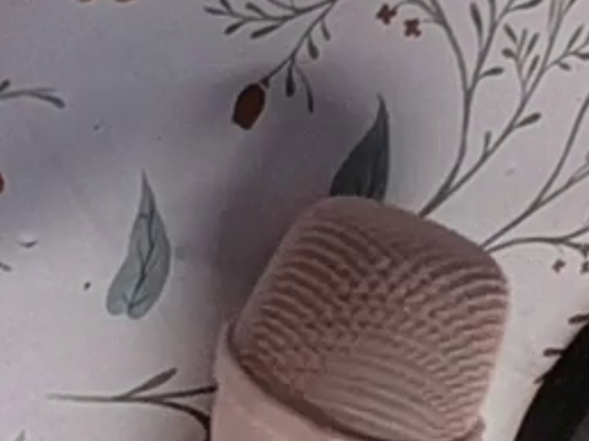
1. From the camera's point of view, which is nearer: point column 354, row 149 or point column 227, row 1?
point column 227, row 1
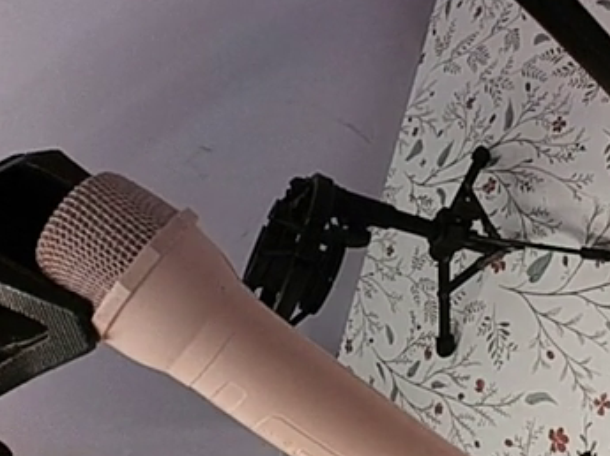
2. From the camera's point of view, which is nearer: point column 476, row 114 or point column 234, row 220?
point column 476, row 114
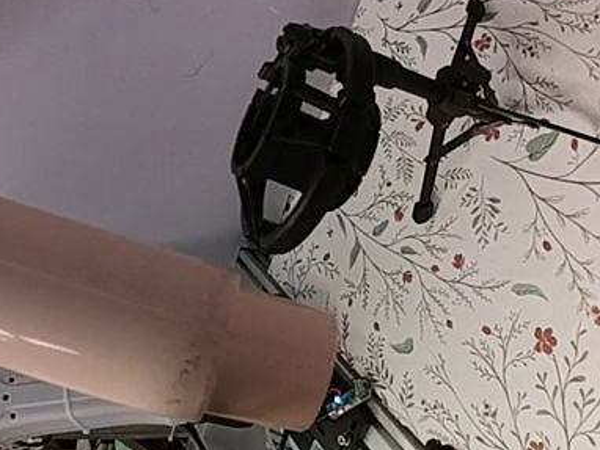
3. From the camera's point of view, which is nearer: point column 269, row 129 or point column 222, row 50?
point column 269, row 129
